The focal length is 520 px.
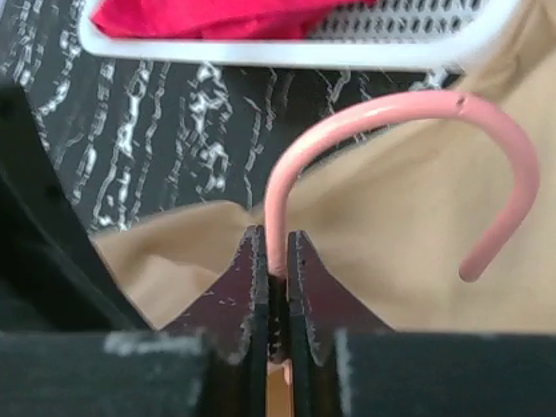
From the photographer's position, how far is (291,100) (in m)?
0.411

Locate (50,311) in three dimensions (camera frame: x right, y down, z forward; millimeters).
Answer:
(-72, 32, 167)

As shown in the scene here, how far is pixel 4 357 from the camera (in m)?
0.034

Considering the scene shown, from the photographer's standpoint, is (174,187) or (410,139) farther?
(174,187)

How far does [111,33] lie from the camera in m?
0.375

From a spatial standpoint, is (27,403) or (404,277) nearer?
(27,403)

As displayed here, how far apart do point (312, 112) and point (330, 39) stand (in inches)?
2.23

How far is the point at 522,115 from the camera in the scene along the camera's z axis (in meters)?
0.271

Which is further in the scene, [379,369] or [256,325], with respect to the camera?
[256,325]

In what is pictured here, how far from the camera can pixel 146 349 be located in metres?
0.035

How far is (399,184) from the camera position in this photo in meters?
0.309

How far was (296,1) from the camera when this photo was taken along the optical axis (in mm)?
345

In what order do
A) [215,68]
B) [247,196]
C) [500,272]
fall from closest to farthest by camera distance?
[500,272]
[247,196]
[215,68]

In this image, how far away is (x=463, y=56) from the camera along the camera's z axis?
0.223m

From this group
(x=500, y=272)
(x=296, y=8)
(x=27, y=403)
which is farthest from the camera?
(x=296, y=8)

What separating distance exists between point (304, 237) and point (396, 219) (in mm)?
181

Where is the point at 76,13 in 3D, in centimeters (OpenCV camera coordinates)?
(-25.4, -24.5, 64.4)

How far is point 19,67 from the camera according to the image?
2.321ft

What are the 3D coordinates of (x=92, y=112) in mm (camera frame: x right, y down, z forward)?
(-206, -107, 576)

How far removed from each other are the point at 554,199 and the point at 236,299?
0.662 ft

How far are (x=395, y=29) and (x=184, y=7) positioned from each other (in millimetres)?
148

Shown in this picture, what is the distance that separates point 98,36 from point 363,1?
20.6 cm

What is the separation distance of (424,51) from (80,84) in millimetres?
481
